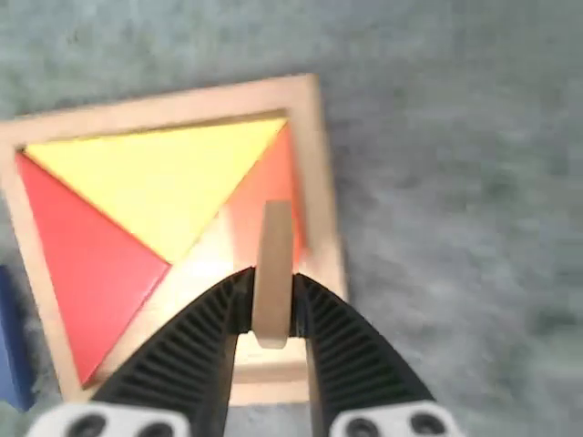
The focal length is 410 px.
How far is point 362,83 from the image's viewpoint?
14.6 cm

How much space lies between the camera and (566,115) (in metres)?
0.140

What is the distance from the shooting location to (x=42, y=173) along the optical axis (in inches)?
6.20

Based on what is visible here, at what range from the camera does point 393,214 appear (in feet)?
0.508

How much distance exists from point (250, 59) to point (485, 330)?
0.444ft

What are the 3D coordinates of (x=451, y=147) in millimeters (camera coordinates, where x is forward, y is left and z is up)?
(147, -58, 23)

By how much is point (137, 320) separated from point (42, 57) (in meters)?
0.110

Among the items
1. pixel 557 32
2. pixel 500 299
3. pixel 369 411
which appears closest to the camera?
pixel 369 411

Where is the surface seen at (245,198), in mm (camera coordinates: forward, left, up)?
(153, 16, 6)

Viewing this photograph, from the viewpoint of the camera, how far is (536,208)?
0.148m

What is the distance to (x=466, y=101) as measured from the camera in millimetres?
143

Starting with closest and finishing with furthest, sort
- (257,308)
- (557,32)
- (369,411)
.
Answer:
1. (369,411)
2. (257,308)
3. (557,32)

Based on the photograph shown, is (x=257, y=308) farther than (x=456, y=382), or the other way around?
(x=456, y=382)

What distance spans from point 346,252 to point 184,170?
0.069m

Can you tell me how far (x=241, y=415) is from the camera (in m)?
0.183

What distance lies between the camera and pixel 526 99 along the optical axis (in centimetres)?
14.0

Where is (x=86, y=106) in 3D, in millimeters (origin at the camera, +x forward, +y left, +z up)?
(160, 77, 41)

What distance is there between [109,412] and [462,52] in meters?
0.143

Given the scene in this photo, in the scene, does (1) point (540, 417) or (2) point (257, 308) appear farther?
(1) point (540, 417)

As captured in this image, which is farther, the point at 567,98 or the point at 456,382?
the point at 456,382

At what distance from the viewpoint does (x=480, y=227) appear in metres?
0.152

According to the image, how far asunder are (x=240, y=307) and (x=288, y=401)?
0.077 m

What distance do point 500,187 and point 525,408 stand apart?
0.298 feet
